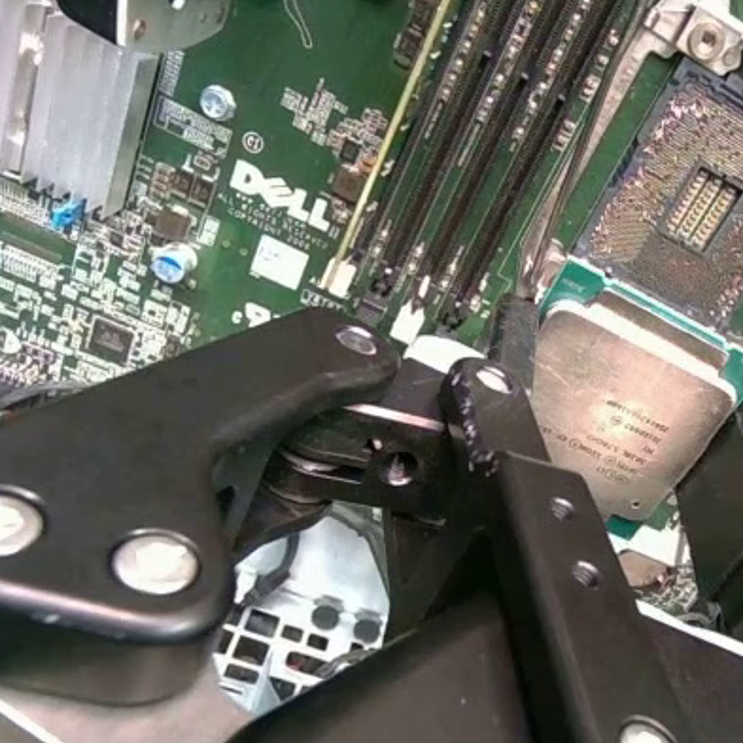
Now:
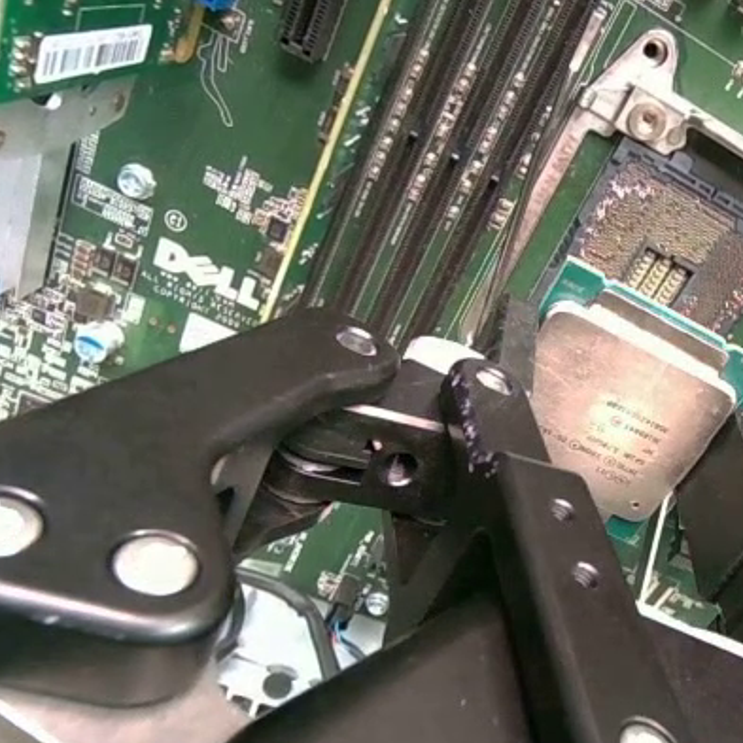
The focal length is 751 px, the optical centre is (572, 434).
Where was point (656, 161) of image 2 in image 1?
[713, 81]
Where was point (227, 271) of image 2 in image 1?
[300, 193]
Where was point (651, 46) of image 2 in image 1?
out of view
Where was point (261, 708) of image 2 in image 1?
[312, 638]
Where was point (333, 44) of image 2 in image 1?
out of view
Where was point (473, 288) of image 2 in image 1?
[534, 209]
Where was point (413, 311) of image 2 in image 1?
[476, 231]
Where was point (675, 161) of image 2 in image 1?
[730, 82]
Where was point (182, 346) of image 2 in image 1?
[253, 269]
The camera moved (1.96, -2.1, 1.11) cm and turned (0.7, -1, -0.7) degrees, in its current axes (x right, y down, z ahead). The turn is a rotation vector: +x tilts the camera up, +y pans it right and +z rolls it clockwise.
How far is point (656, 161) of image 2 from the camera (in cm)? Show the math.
Match in image 1: (713, 81)
Lens distortion: small
With the camera's turn undone = (713, 81) rotated by (-0.7, 1, 0.7) degrees = (730, 93)
Disparity in x = 730 - 656 = 74 px
Pixels from centre = 730 - 572 = 158 px
Depth = (focal length * move right - pixels from centre * move ahead) / disparity = (751 * 1.96 - 158 * 1.11) / 74 = (1471.96 - 175.38) / 74 = 1296.58 / 74 = 17.5 cm
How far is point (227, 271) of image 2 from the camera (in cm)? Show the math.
Match in image 1: (300, 193)
Lens distortion: small
With the camera's turn undone = (300, 193) rotated by (-0.7, 1, 0.7) degrees = (319, 201)
Disparity in x = 319 - 227 = 92 px
Pixels from centre = 319 - 572 = -253 px
Depth = (focal length * move right - pixels from centre * move ahead) / disparity = (751 * 1.96 - (-253) * 1.11) / 92 = (1471.96 - (-280.83)) / 92 = 1752.79 / 92 = 19.1 cm
